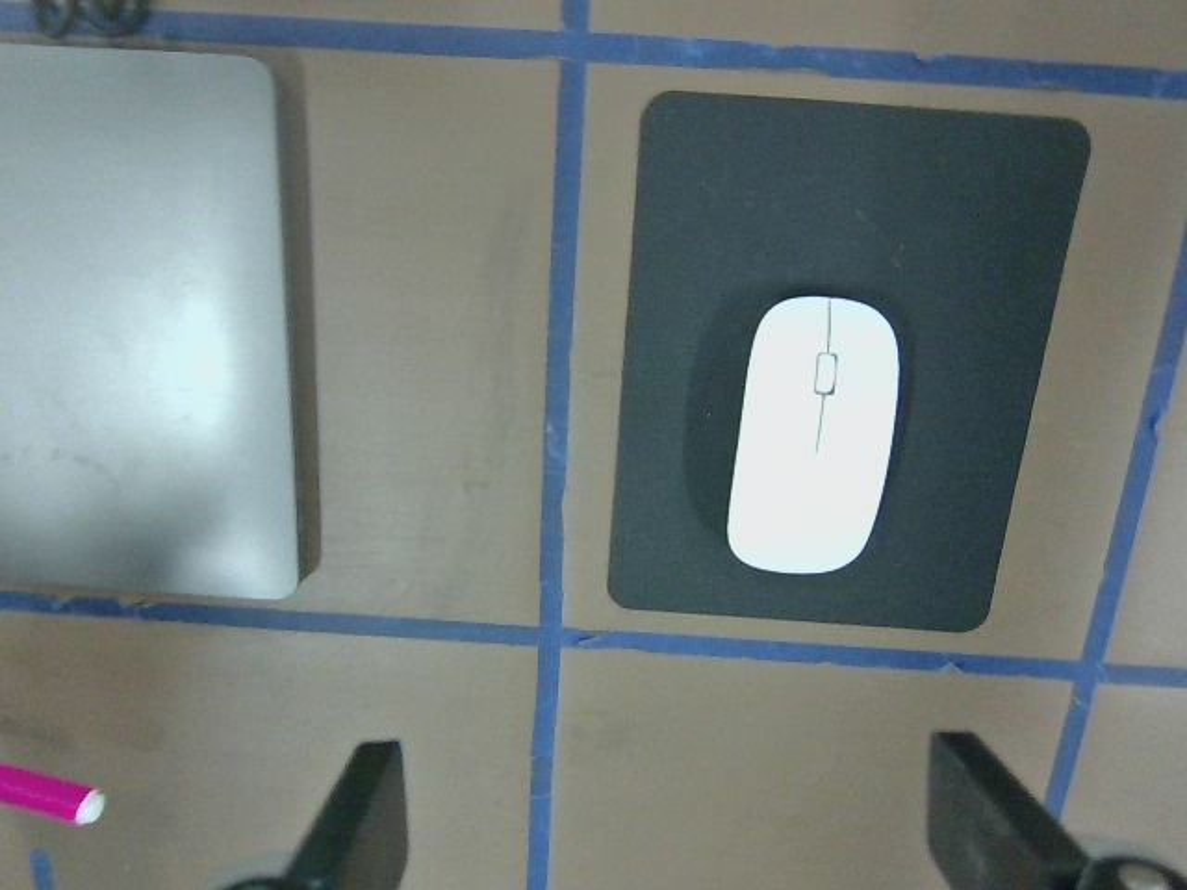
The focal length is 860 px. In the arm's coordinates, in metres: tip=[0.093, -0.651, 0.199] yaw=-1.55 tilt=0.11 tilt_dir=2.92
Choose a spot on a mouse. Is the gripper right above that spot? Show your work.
Mouse: at (822, 371)
Where the gripper would land: (640, 477)
Offset right in the picture ~ 0.068 m
Offset up in the picture ~ 0.046 m
Picture right, in the arm's axes = (cos(yaw), sin(yaw)) = (cos(-1.55), sin(-1.55)) = (0.021, -1.000)
Picture up, in the arm's axes = (-sin(yaw), cos(yaw)) = (1.000, 0.021)
Move = offset right * picture right + offset up * picture up = 0.068 * (0.021, -1.000) + 0.046 * (1.000, 0.021) = (0.047, -0.067) m
Target = tip + move = (0.093, -0.651) + (0.047, -0.067) = (0.140, -0.718) m
Length of the move = sqrt(0.047**2 + (-0.067)**2) = 0.082 m
Lined up (within 0.02 m)? 0.082 >= 0.02, so no
